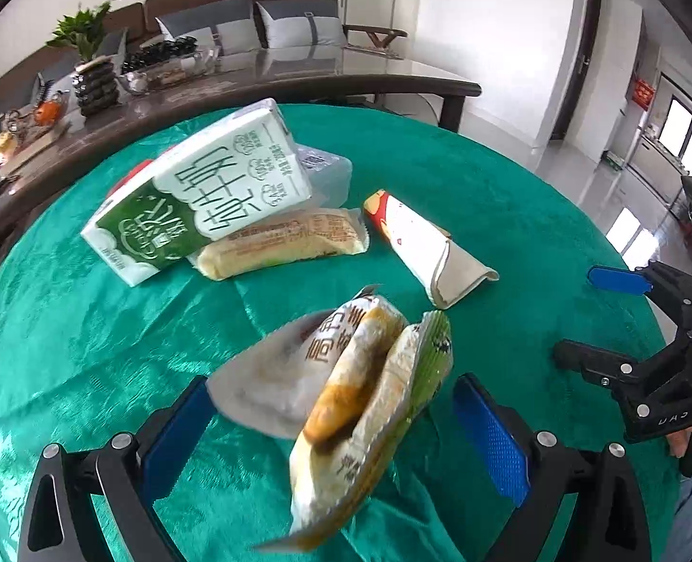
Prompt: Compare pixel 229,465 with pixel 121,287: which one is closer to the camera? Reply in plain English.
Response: The nearer to the camera, of pixel 229,465 and pixel 121,287, is pixel 229,465.

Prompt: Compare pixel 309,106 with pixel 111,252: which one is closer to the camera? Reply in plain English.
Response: The nearer to the camera, of pixel 309,106 and pixel 111,252, is pixel 111,252.

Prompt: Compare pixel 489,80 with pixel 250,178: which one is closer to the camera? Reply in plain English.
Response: The nearer to the camera, of pixel 489,80 and pixel 250,178, is pixel 250,178.

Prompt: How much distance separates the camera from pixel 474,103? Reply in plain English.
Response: Seen from the camera, pixel 474,103 lies at a depth of 200.9 cm.

